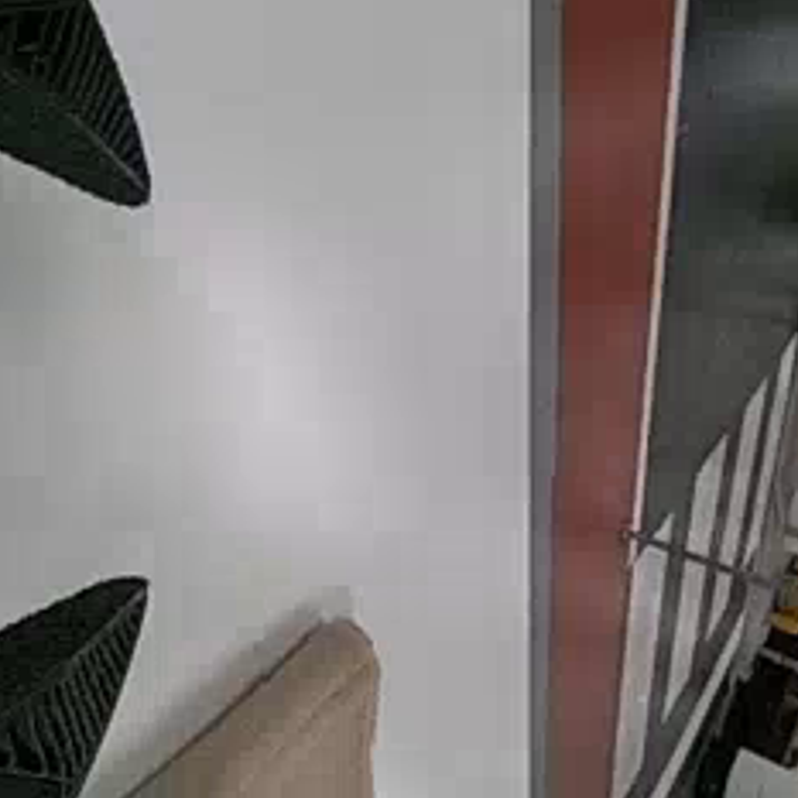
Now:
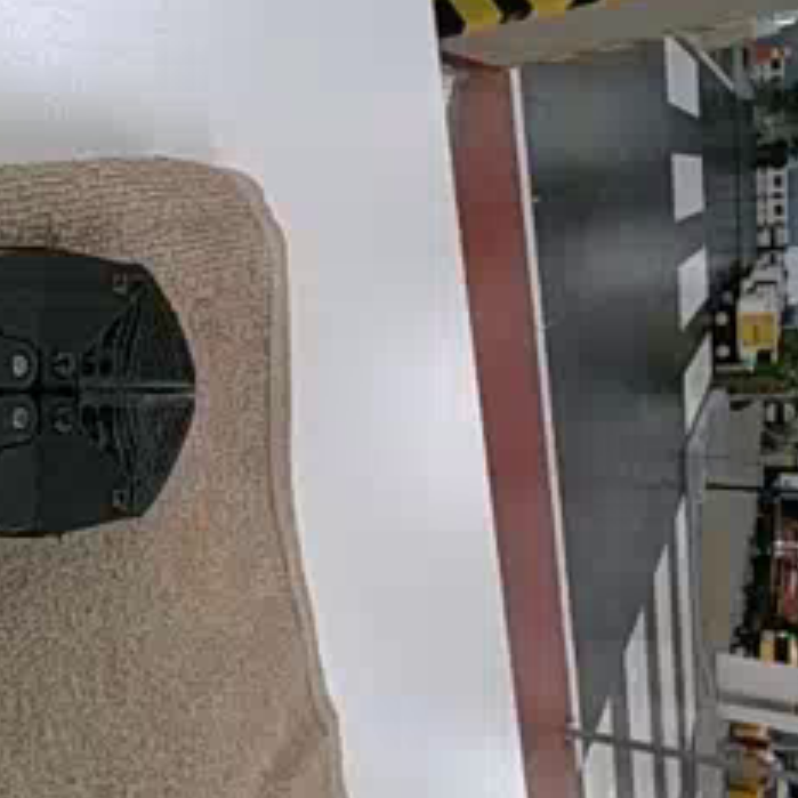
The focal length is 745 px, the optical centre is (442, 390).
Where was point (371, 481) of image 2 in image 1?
[396, 239]
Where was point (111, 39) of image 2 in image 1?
out of view
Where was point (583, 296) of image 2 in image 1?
[729, 101]
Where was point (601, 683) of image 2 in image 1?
[667, 495]
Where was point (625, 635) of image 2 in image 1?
[701, 456]
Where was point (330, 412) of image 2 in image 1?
[359, 168]
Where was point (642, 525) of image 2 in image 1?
[742, 356]
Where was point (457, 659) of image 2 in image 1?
[468, 415]
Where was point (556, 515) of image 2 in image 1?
[652, 331]
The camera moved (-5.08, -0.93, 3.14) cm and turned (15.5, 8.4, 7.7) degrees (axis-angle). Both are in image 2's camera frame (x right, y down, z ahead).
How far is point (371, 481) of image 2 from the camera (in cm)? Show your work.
In image 1: (396, 239)
Lens distortion: small
Corrected for the turn = (396, 239) rotated by (-15.5, -8.4, -7.7) degrees = (279, 456)
Parallax in x = 279 − 371 = -92 px
Pixels from centre = 279 − 442 = -163 px
Depth = (focal length × move right − pixels from centre × move ahead) / parallax = (745 × (-5.08) − (-163) × 3.14) / (-92) = (-3784.6 − (-511.82)) / (-92) = -3272.78 / (-92) = 35.6 cm
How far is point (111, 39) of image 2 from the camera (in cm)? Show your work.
In image 1: out of view, so can't triangulate
Estimated depth ≈ 23.4 cm
